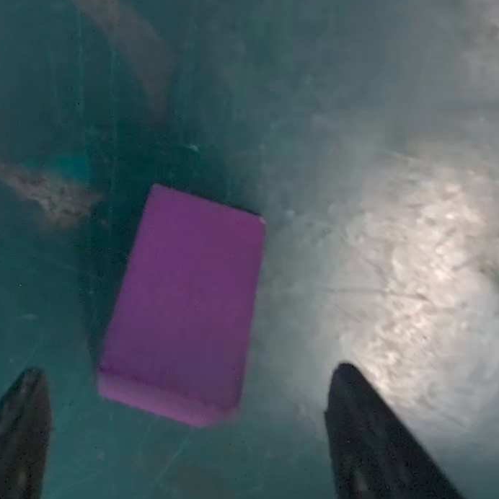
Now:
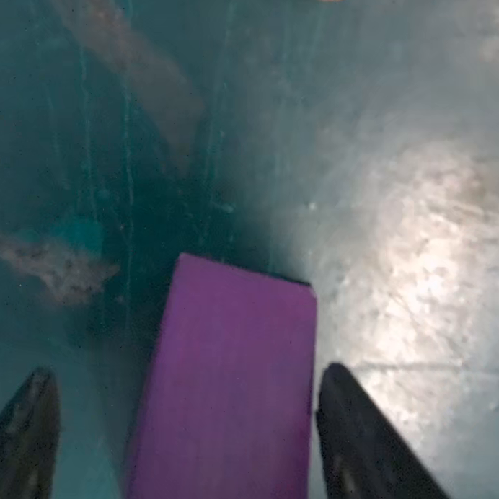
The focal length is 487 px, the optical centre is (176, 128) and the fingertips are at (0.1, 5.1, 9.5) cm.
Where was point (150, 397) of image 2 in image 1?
[122, 303]
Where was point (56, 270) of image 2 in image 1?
[52, 196]
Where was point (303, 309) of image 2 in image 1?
[253, 234]
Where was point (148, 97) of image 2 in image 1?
[130, 53]
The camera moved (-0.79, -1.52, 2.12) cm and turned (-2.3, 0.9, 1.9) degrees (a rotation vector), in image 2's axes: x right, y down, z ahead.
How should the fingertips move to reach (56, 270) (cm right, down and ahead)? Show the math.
In image 1: (52, 196)
Lens distortion: small
Corrected for the turn = (52, 196) rotated by (2.3, -0.9, -1.9) degrees = (46, 181)
Parallax in y = 181 − 270 = -89 px
Pixels from centre = 181 − 128 = 53 px
Depth = (focal length × move down − pixels from centre × move ahead) / parallax = (487 × (-1.52) − 53 × 2.12) / (-89) = (-740.24 − 112.36) / (-89) = -852.6 / (-89) = 9.6 cm
Right of the camera ≈ -2.4 cm
Down from the camera ≈ 2.6 cm
From the fingertips = (right, down, depth) − fingertips = (-2.4, 2.6, 9.6) − (0.1, 5.1, 9.5) = (-2.5, -2.5, 0.1) cm
Between the fingers? no
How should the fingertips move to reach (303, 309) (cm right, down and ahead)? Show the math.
In image 1: (253, 234)
Lens distortion: small
Corrected for the turn = (253, 234) rotated by (2.3, -0.9, -1.9) degrees = (248, 211)
Parallax in y = 211 − 309 = -98 px
Pixels from centre = 211 − 128 = 83 px
Depth = (focal length × move down − pixels from centre × move ahead) / parallax = (487 × (-1.52) − 83 × 2.12) / (-98) = (-740.24 − 175.96) / (-98) = -916.2 / (-98) = 9.3 cm
Right of the camera ≈ 2.5 cm
Down from the camera ≈ 3.3 cm
From the fingertips = (right, down, depth) − fingertips = (2.5, 3.3, 9.3) − (0.1, 5.1, 9.5) = (2.4, -1.8, -0.2) cm
Between the fingers? maybe
